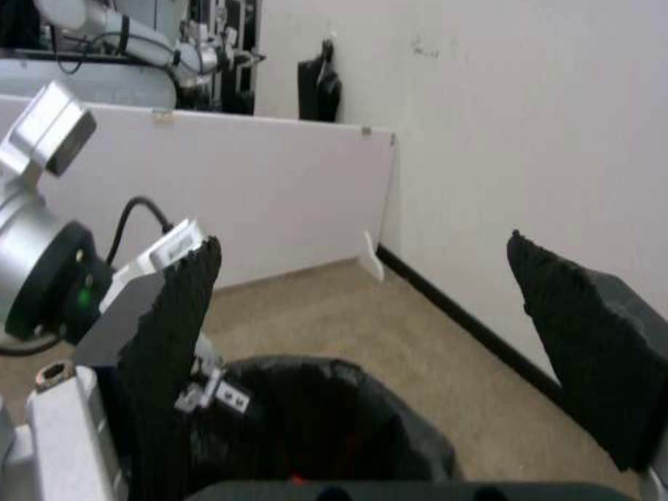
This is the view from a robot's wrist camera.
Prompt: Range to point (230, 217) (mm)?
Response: That's 1033mm.

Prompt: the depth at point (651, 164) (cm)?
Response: About 82.6cm.

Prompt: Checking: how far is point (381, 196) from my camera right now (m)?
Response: The depth is 1.429m.

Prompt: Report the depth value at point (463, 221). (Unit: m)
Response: 1.209m.

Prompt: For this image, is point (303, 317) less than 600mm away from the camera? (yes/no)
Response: No.

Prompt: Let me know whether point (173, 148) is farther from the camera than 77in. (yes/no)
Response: No.

